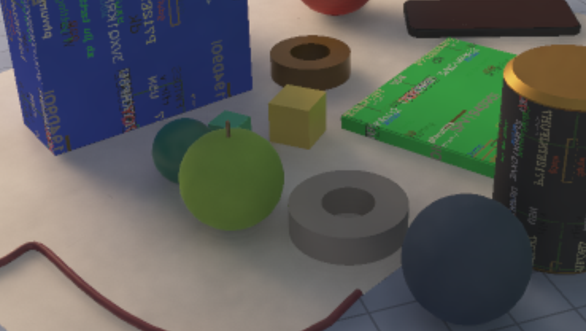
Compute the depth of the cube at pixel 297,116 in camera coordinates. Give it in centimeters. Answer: 63.3 centimetres
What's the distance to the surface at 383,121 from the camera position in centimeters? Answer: 65.1 centimetres
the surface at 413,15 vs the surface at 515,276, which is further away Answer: The surface at 413,15
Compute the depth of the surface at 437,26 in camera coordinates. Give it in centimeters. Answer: 79.5 centimetres
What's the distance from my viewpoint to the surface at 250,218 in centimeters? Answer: 54.3 centimetres
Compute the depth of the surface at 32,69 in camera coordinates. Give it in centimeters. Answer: 62.2 centimetres
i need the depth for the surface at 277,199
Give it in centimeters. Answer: 55.1 centimetres
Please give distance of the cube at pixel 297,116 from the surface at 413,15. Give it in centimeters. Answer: 23.3 centimetres
